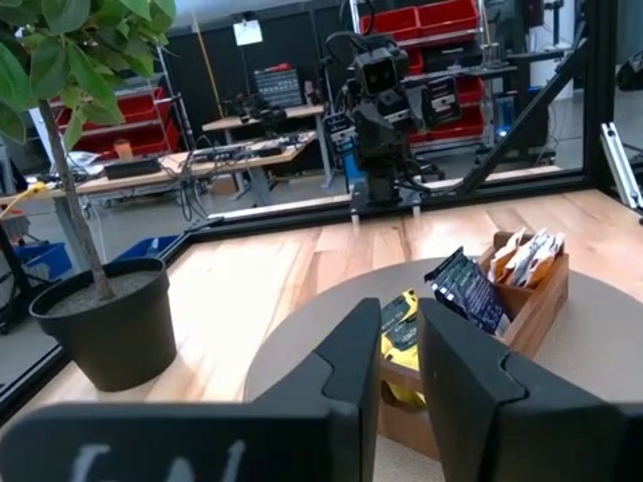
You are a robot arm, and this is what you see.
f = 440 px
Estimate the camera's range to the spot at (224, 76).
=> About 182.8 inches.
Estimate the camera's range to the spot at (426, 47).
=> About 158.9 inches.
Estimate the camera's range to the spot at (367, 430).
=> About 2.9 inches.
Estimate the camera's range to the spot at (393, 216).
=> About 30.0 inches.
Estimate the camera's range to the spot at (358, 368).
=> About 2.7 inches.
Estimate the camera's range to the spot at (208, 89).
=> About 184.6 inches.
